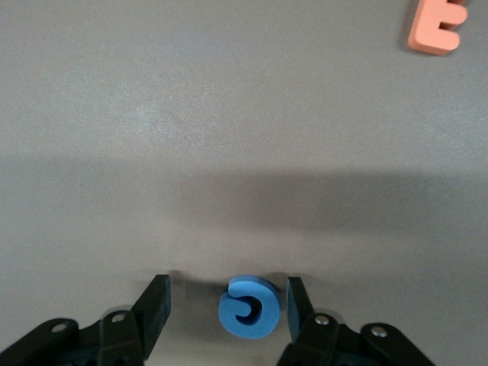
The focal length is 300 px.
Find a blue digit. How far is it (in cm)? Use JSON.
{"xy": [249, 304], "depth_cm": 15.3}
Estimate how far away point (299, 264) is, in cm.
15.6
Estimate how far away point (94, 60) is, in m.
0.150
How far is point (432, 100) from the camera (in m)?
0.145
